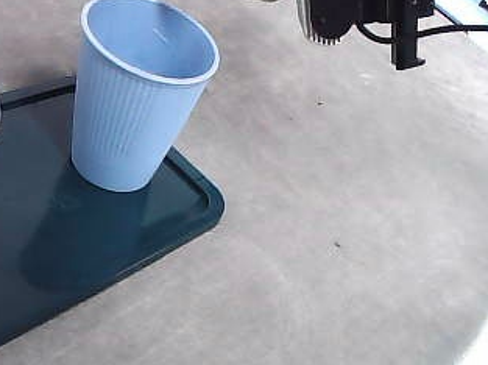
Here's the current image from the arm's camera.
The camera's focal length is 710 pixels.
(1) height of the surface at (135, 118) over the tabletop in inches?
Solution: approximately 3.0 inches
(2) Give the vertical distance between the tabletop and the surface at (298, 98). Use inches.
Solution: approximately 0.0 inches
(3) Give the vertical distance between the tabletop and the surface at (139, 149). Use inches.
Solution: approximately 1.9 inches
